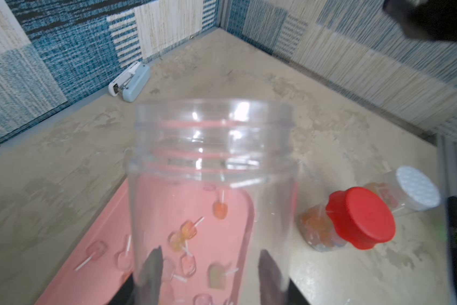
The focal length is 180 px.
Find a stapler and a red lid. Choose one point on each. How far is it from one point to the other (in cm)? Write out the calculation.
Stapler: at (128, 83), depth ≈ 38.5 cm
Red lid: at (359, 213), depth ≈ 21.7 cm
Gap in the image plane ≈ 40.8 cm
Depth gap = 38.5 − 21.7 = 16.8 cm
Distance = √(gap in the image plane² + depth gap²) = √(40.8² + 16.8²) = 44.1 cm
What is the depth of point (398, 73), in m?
0.462
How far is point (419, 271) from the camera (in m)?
0.296
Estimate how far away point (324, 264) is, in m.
0.280
